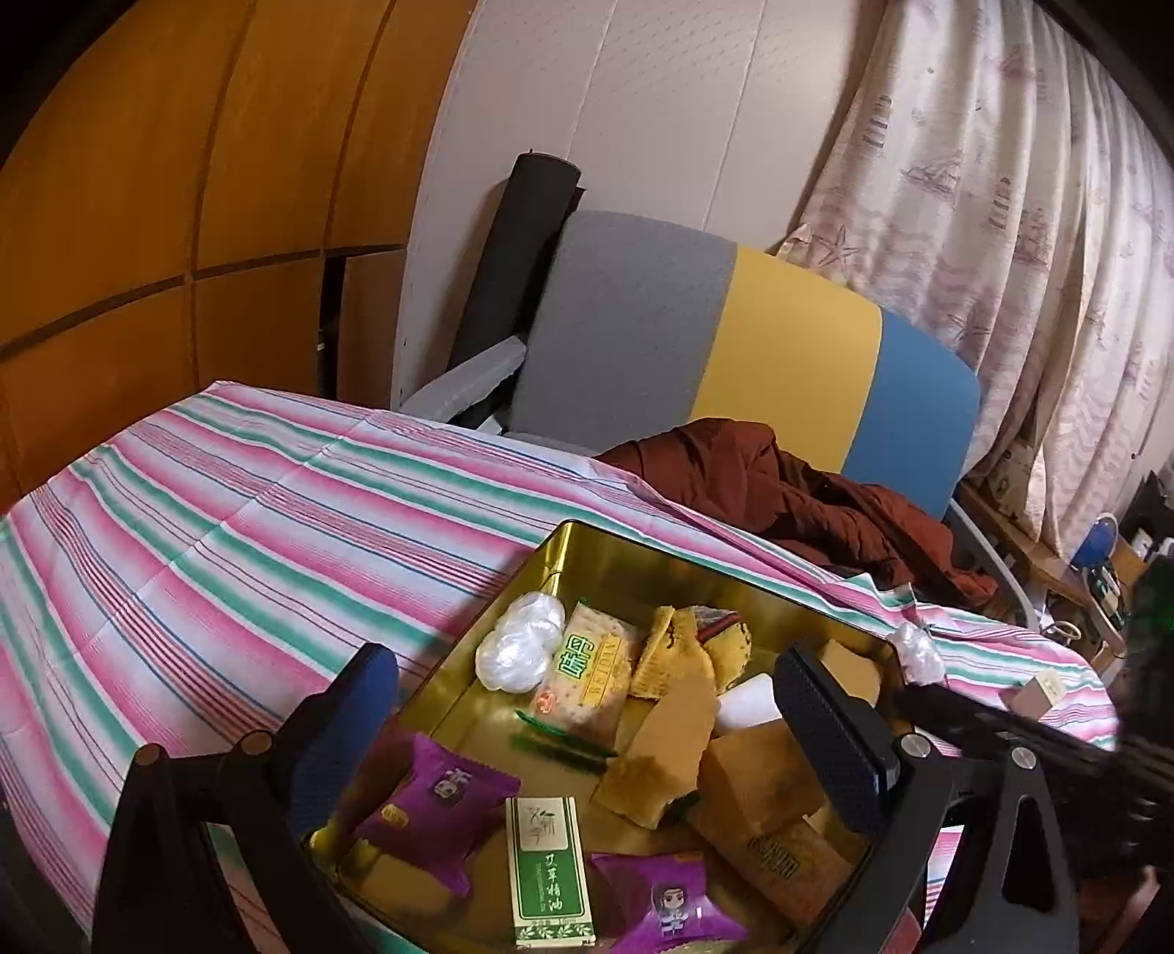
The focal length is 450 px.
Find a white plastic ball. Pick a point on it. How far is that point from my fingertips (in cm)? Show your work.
Where the fingertips would meet: pixel (582, 631), depth ≈ 13.1 cm
White plastic ball: pixel (518, 650), depth ≈ 23.9 cm
Forward = object depth - fingertip depth = 23.9 - 13.1 = 10.8 cm
Right of the fingertips ≈ -3.5 cm
Down from the fingertips ≈ 4.0 cm
Distance = sqrt(forward^2 + right^2 + down^2) = sqrt(10.8^2 + (-3.5)^2 + 4.0^2) = 12.0 cm
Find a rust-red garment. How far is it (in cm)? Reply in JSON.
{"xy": [793, 507], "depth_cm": 53.4}
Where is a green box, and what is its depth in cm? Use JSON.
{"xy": [551, 874], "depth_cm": 13.7}
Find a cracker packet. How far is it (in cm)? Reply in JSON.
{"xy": [591, 679], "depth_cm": 24.6}
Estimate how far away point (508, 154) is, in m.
0.923
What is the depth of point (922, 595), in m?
0.517
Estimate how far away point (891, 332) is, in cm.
80.8
